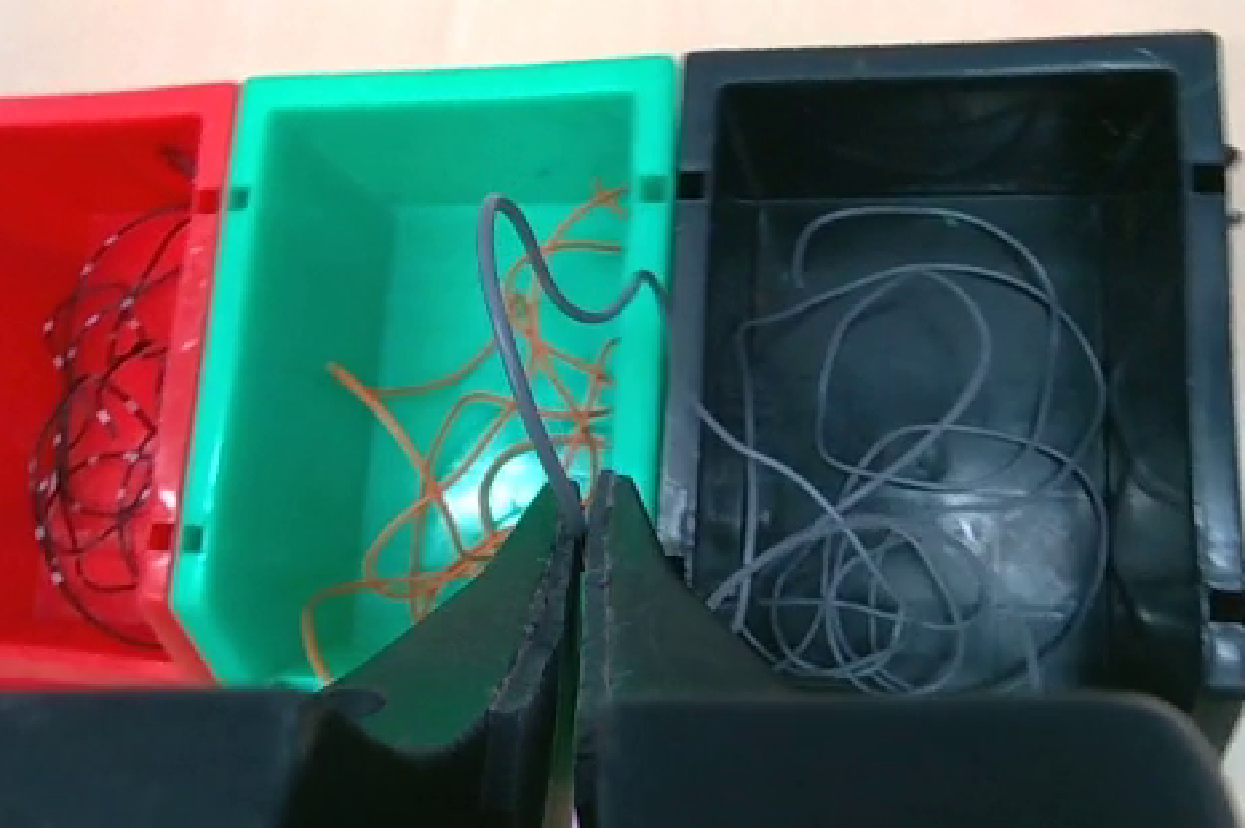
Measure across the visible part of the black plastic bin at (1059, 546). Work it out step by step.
Actual span: about 11.6 cm
Edges: (669, 408), (1230, 388)
Span in pixels = sqrt((1230 - 669)^2 + (408 - 388)^2) = 561 px
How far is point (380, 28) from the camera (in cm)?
36.8
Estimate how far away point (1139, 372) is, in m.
0.25
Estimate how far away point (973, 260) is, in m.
0.30
